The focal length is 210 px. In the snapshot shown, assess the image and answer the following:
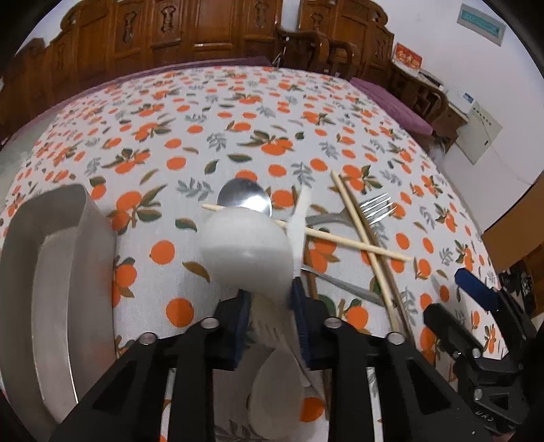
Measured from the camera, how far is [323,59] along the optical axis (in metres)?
0.482

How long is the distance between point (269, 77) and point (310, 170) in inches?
13.06

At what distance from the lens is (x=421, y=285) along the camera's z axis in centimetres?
16.8

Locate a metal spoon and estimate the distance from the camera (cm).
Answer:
(245, 197), 15.3 cm

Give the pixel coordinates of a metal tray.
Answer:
(54,289)

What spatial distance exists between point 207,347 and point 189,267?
87mm

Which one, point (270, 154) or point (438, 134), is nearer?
point (270, 154)

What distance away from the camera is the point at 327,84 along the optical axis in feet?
1.401

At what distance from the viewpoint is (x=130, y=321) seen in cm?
11.5

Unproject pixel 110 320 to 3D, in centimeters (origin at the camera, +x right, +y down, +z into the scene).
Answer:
(-11.5, 6.3, 10.6)

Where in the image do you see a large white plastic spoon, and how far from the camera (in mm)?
(247, 248), 112 mm

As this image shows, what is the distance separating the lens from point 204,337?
2.79 inches

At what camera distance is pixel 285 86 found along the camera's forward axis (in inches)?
14.21

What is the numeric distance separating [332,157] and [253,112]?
0.450 feet

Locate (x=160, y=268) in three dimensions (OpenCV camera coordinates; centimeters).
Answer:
(-8.3, 2.8, 14.0)

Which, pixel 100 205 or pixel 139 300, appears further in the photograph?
pixel 100 205

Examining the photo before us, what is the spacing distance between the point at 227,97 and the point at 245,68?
21.9cm

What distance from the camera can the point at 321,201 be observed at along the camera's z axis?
0.655 feet

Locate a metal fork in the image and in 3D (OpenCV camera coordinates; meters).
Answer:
(376, 206), at (0.117, -0.028, 0.211)

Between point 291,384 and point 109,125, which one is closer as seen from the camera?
point 291,384

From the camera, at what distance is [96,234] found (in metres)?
0.108
